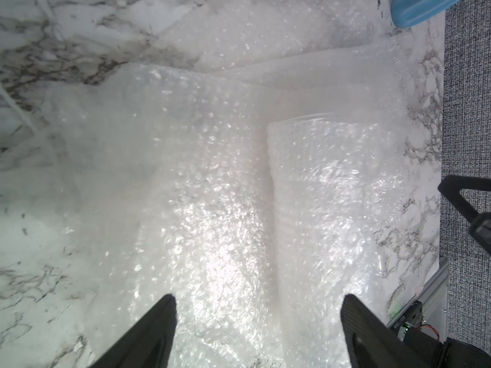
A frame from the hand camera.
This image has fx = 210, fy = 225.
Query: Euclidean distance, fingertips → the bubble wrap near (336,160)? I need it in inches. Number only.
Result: 4.7
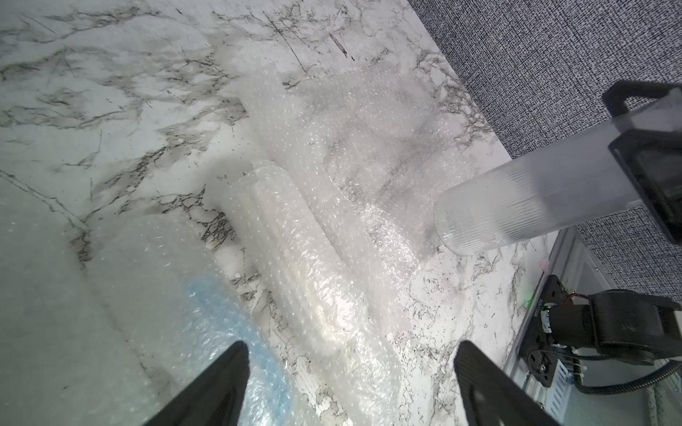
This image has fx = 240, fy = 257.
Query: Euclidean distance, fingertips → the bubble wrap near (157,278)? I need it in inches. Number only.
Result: 6.3
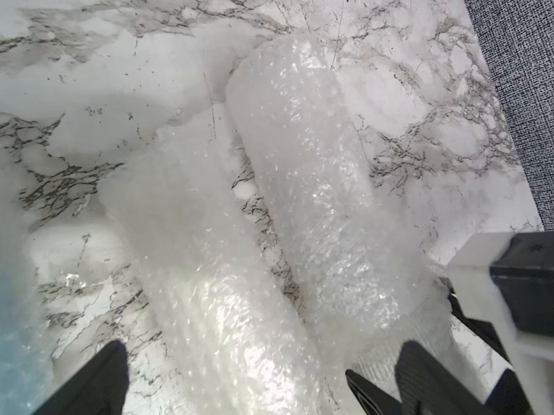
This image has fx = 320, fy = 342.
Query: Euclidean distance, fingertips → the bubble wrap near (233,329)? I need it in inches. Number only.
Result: 3.0
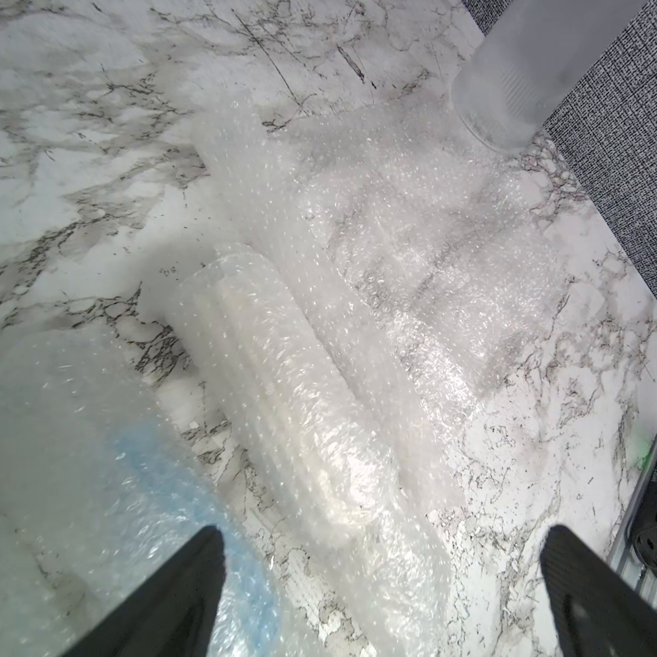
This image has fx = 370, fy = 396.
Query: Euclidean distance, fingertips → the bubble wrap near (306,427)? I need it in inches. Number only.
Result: 4.4
